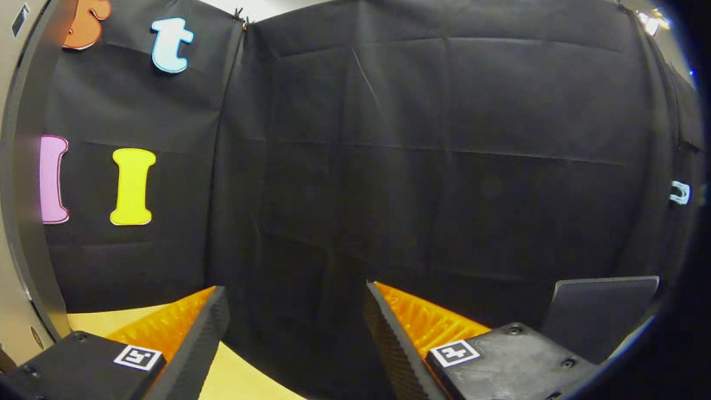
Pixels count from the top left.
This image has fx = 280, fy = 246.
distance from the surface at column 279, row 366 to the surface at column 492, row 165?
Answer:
118.2 cm.
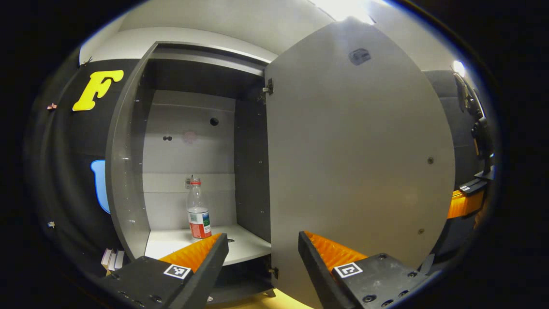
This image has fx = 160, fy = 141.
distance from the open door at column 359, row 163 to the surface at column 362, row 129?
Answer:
6.0 cm.
